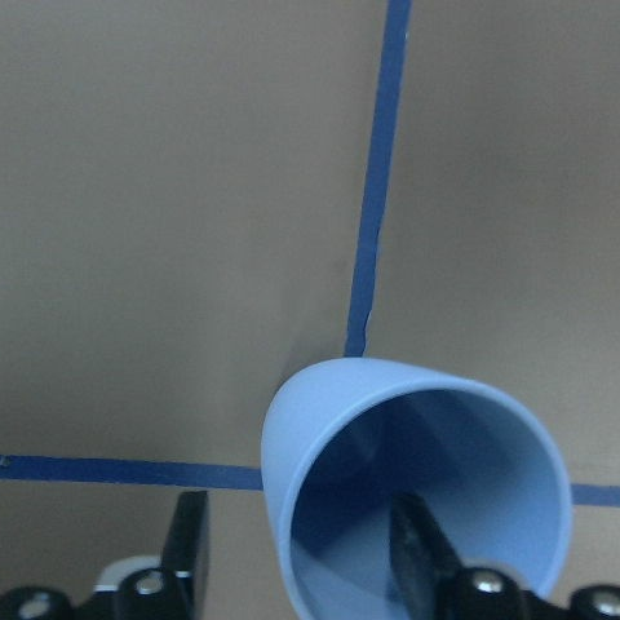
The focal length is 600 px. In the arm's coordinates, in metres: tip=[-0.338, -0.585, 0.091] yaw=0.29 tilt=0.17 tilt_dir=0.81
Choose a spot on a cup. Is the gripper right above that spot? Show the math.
Cup: at (361, 429)
Where the gripper would land: (250, 441)
Error right in the picture ~ 0.047 m
Error up in the picture ~ 0.004 m
Picture right, in the arm's axes = (cos(yaw), sin(yaw)) = (cos(0.29), sin(0.29)) = (0.958, 0.286)
Picture up, in the arm's axes = (-sin(yaw), cos(yaw)) = (-0.286, 0.958)
Move = error right * picture right + error up * picture up = 0.047 * (0.958, 0.286) + 0.004 * (-0.286, 0.958) = (0.044, 0.017) m
New position = tip + move = (-0.338, -0.585) + (0.044, 0.017) = (-0.294, -0.568) m
Distance to move = sqrt(0.044**2 + 0.017**2) = 0.047 m
Lined up (within 0.02 m)? 0.047 >= 0.02, so no
